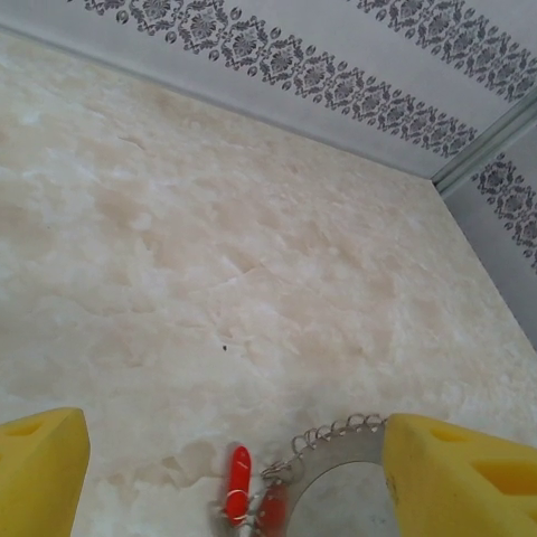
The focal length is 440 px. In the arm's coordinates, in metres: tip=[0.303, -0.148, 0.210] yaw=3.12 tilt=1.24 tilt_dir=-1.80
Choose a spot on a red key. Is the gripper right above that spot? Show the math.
Red key: at (238, 484)
Where the gripper would land: below the picture
Error right in the picture ≈ 0.113 m
Error up in the picture ≈ 0.049 m
Picture right, in the arm's axes = (cos(yaw), sin(yaw)) = (cos(3.12), sin(3.12)) = (-1.000, 0.022)
Picture up, in the arm's axes = (-sin(yaw), cos(yaw)) = (-0.022, -1.000)
Move = error right × picture right + error up × picture up = 0.113 × (-1.000, 0.022) + 0.049 × (-0.022, -1.000) = (-0.114, -0.047) m
Goal = tip + move = (0.303, -0.148) + (-0.114, -0.047) = (0.189, -0.195) m
Distance to move = √((-0.114)² + (-0.047)²) = 0.123 m
Lined up (within 0.02 m)? 0.123 ≥ 0.02, so no
